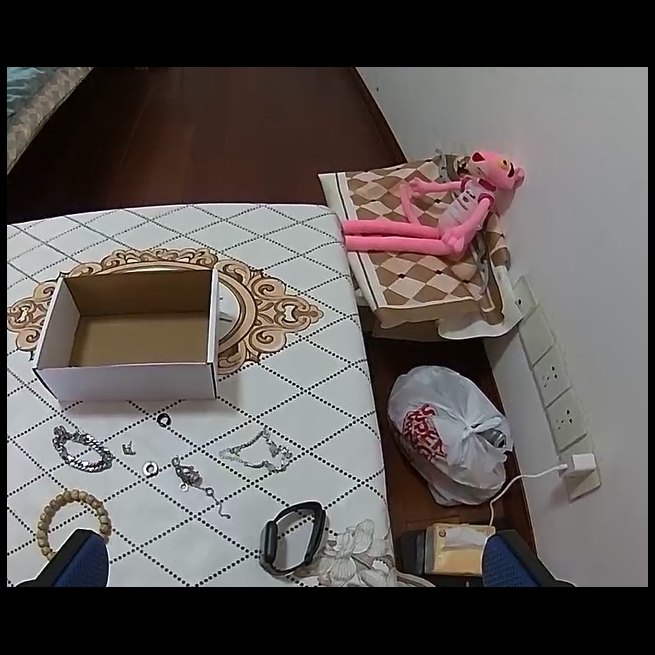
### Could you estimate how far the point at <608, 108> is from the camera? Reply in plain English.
Around 22.1 inches.

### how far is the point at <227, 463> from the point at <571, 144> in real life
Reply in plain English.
About 30.0 inches, straight-line.

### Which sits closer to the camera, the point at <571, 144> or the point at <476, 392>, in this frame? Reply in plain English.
The point at <571, 144> is the nearer one.

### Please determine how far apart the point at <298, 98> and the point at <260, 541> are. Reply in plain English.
I'd say 77.8 inches.

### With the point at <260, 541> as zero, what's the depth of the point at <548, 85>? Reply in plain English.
13.2 inches farther.

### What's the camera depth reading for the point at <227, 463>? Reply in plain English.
The camera is 15.9 inches from the point at <227, 463>.

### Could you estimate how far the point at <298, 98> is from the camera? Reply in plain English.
It's about 74.1 inches away.

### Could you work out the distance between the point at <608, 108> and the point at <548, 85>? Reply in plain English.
Estimated: 7.0 inches.

